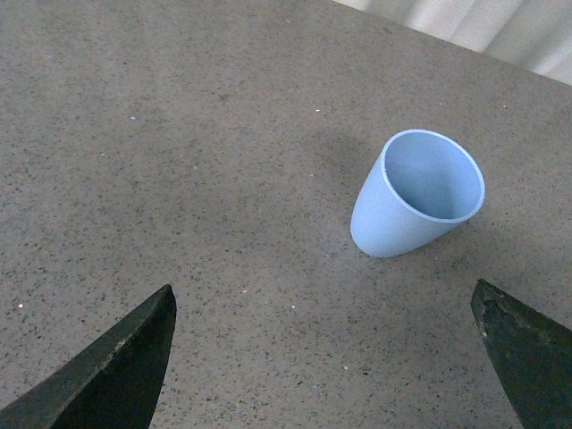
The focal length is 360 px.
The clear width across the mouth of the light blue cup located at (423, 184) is 8cm.
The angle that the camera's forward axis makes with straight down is 30°.
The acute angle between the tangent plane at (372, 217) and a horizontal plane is 83°.
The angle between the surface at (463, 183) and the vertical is 6°.
